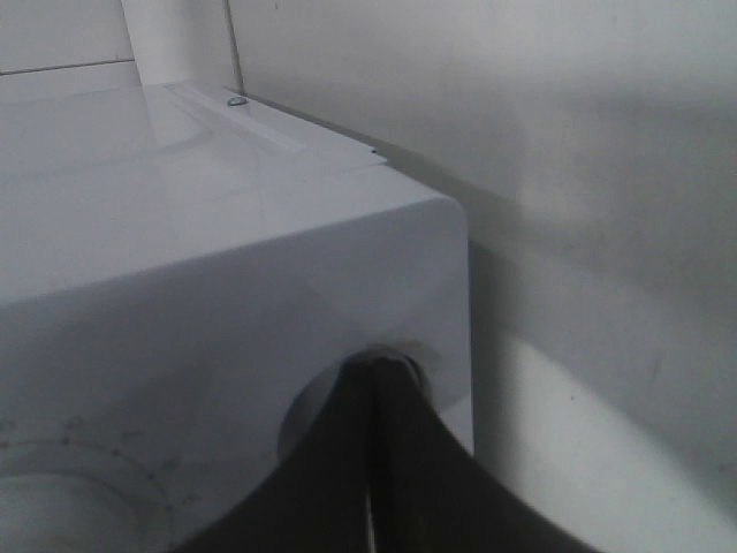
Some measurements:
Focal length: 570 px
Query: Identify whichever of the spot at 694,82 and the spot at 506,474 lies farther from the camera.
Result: spot at 506,474
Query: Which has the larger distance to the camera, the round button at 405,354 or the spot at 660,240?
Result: round button at 405,354
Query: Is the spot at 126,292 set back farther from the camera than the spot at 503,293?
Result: No.
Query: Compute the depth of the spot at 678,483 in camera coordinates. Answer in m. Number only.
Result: 0.105
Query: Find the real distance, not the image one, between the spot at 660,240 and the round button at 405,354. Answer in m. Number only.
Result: 0.052
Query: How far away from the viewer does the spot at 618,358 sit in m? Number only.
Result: 0.111
